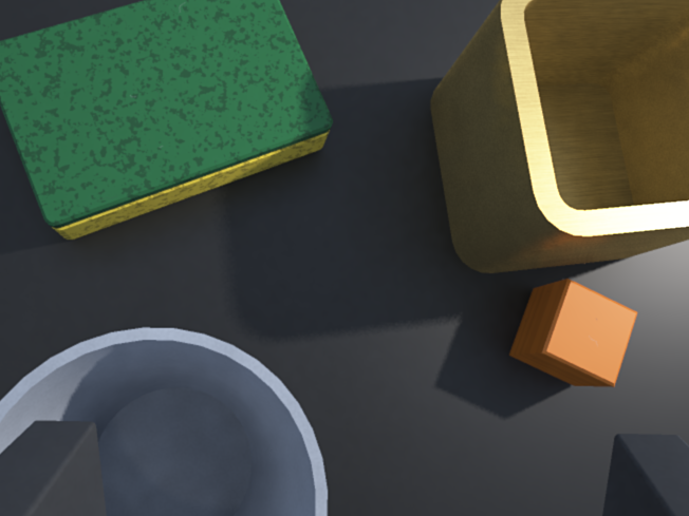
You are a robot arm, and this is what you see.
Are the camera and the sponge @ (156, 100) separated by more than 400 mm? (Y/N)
N

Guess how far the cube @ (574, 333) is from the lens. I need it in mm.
Depth: 235 mm.

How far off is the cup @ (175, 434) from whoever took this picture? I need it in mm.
230 mm or so.

